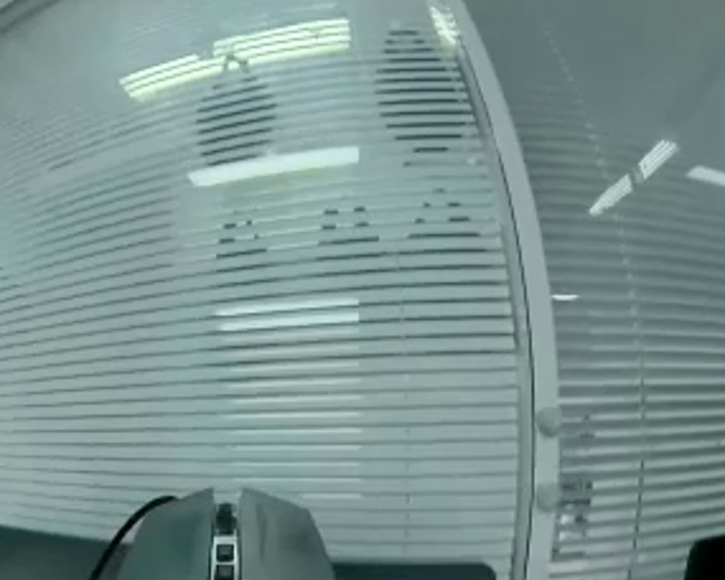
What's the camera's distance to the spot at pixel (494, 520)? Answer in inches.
18.8 in

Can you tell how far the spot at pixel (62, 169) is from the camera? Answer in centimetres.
62.5 cm

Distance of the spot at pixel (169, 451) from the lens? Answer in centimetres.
47.5 cm

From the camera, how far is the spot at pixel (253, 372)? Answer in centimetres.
51.9 cm

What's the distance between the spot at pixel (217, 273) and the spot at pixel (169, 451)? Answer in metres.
0.281 m

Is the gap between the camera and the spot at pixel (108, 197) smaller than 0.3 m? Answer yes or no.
No

